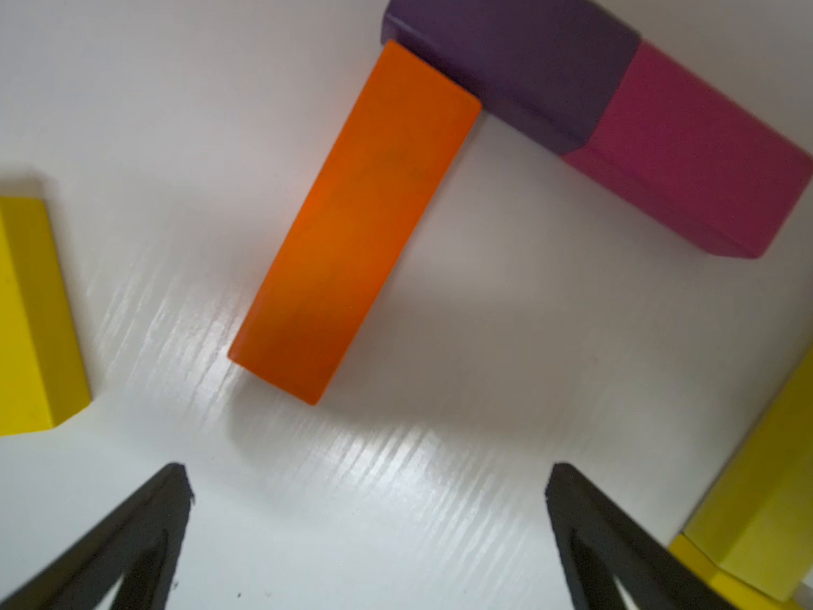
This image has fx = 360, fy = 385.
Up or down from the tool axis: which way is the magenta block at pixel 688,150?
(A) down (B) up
B
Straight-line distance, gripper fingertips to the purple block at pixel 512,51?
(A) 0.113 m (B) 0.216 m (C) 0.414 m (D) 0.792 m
A
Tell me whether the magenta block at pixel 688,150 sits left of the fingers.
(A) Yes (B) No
B
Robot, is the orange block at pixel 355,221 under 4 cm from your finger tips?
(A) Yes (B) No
B
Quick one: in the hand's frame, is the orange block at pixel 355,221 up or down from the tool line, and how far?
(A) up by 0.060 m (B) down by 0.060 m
A
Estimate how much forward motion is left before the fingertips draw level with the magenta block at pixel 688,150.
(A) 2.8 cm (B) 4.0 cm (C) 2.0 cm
B
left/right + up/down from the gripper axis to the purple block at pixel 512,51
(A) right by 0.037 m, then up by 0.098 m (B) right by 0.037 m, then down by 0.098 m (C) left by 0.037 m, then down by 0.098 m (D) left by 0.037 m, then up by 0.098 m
A
